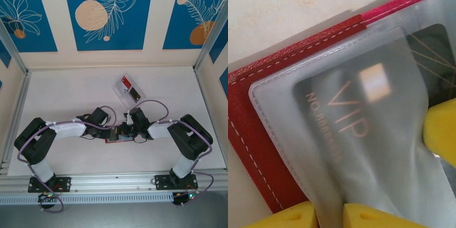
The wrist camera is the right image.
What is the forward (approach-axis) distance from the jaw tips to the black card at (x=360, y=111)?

1.3 cm

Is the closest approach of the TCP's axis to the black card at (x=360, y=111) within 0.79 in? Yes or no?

no

